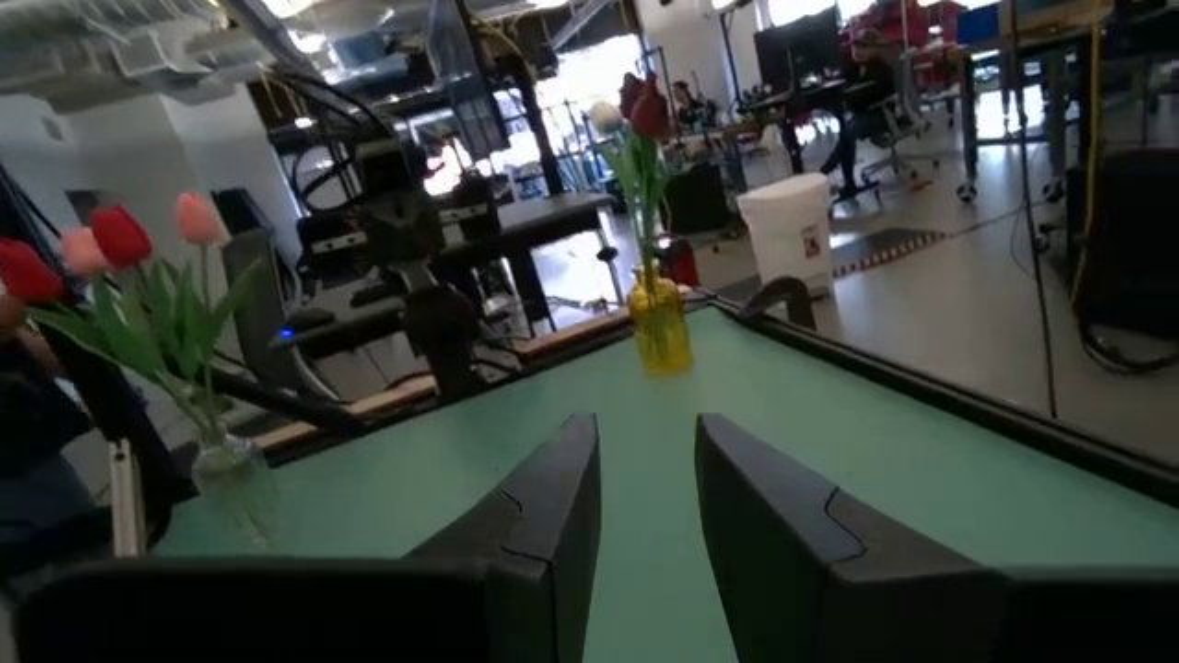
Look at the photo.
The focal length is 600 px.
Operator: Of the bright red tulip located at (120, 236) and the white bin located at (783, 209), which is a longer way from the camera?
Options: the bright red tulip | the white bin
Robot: the white bin
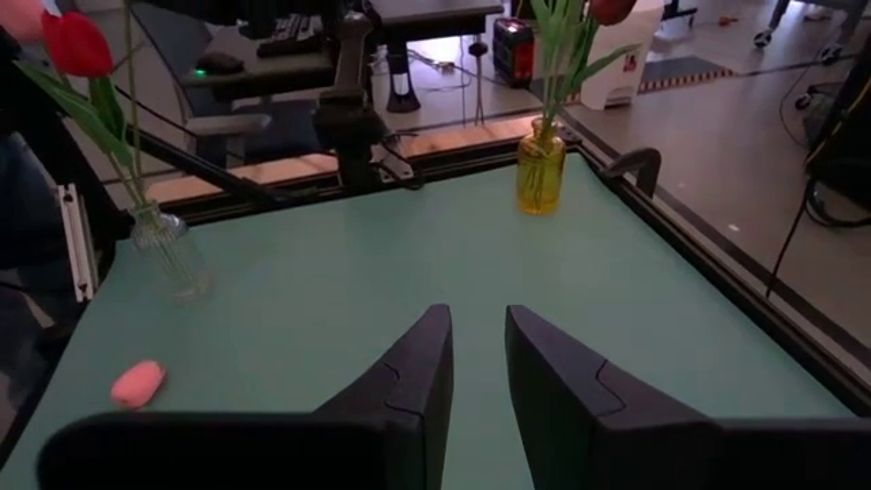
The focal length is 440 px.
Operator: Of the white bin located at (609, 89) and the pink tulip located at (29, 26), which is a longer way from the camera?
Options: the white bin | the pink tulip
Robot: the white bin
